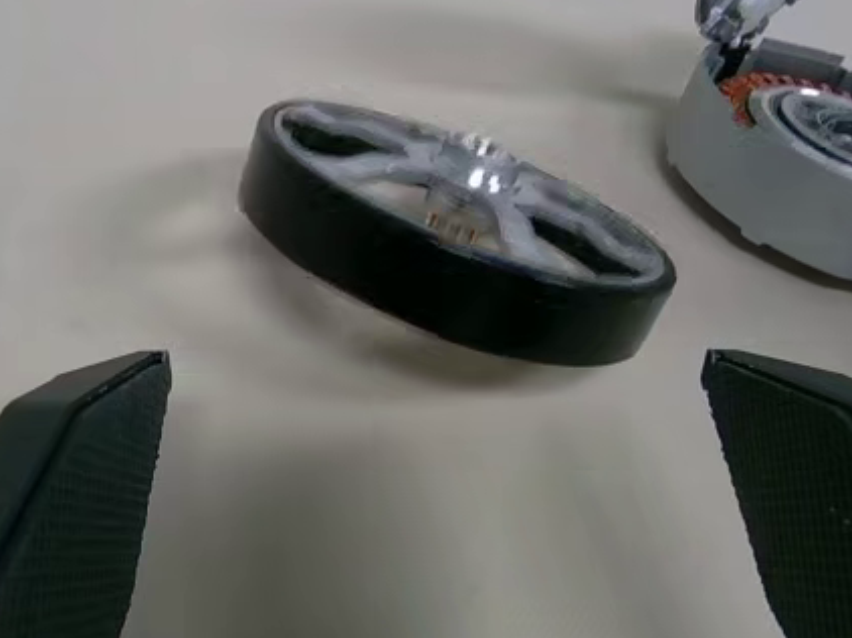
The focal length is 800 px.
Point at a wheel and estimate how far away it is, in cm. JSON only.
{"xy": [366, 202], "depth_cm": 12.4}
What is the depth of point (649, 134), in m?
0.255
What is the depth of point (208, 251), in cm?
17.1
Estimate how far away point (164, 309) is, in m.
0.156
